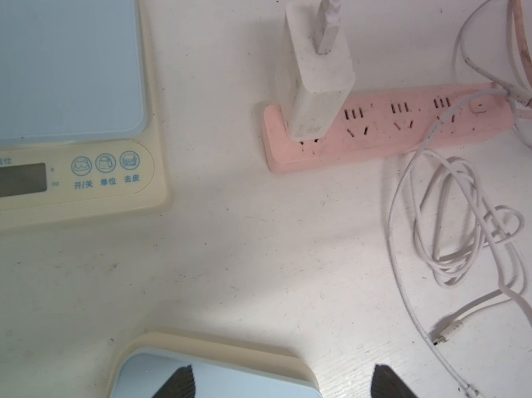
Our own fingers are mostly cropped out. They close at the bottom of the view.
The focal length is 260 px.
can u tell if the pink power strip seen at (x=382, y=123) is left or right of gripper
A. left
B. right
B
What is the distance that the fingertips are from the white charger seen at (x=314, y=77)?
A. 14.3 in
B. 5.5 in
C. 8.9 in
B
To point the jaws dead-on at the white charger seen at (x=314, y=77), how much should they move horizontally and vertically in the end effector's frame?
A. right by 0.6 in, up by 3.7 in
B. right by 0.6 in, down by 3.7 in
A
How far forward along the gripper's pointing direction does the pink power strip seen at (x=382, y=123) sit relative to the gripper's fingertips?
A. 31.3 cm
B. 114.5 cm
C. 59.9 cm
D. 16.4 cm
D
